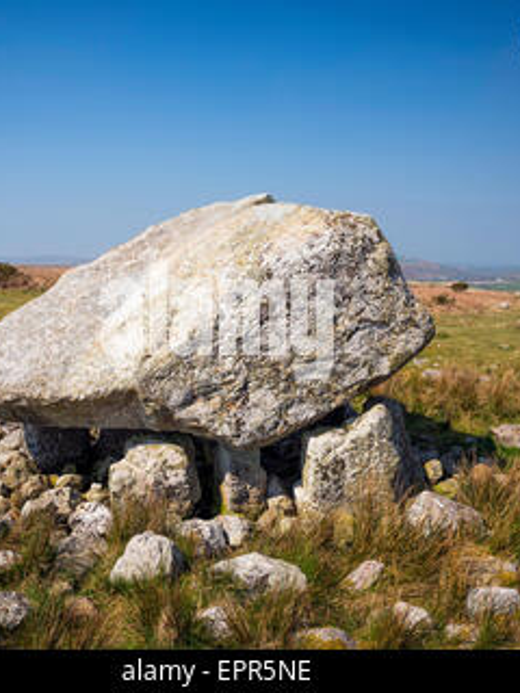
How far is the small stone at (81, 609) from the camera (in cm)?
421.1
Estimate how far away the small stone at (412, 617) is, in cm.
397.3
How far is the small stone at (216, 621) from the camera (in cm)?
393.8
